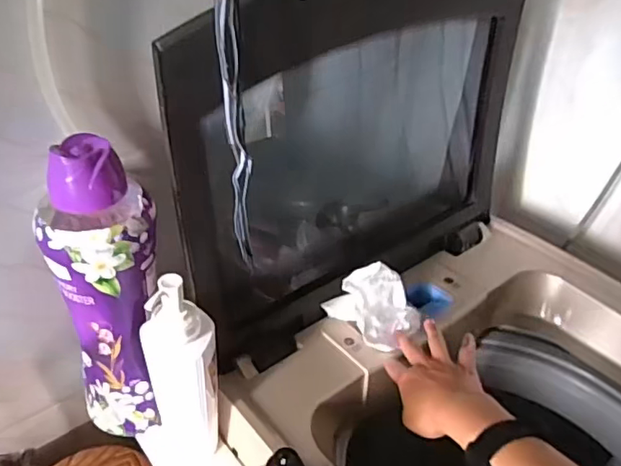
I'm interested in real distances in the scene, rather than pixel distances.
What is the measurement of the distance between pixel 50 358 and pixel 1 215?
0.206 metres

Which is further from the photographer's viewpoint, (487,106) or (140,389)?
(487,106)

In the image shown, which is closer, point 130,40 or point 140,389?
point 130,40

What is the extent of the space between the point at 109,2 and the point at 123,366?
0.358 metres

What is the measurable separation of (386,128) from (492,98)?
0.150 meters

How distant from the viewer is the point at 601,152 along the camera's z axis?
0.874 meters

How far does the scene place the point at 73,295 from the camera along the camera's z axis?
0.504m

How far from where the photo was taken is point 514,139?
99.4 centimetres

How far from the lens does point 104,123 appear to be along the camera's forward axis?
53.2cm

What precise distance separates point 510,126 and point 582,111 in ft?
0.398

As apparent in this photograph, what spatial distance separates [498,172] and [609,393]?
40.5 centimetres

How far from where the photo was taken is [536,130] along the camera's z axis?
96.5 cm

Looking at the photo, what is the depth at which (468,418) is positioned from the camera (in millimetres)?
494

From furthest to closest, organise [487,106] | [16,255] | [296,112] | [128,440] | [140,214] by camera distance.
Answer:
[487,106]
[296,112]
[128,440]
[16,255]
[140,214]

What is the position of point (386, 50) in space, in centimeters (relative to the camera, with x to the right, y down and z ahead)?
(9.7, -24.4, 77.5)

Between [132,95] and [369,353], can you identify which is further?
[369,353]

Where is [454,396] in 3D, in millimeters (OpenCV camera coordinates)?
(124, 144, 512)

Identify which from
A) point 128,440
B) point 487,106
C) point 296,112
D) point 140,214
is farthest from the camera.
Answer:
point 487,106

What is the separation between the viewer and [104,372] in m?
0.572

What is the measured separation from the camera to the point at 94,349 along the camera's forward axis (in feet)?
1.805

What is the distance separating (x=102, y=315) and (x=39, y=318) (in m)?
0.130

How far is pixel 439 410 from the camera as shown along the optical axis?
0.514 m

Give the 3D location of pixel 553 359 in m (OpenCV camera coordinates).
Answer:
(0.332, 0.177, 0.830)
